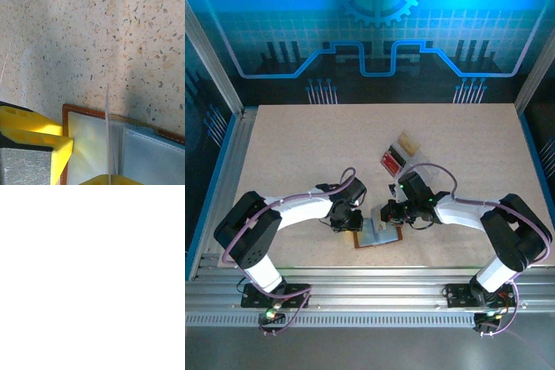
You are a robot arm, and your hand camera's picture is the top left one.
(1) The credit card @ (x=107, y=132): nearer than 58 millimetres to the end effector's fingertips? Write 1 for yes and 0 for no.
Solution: 1
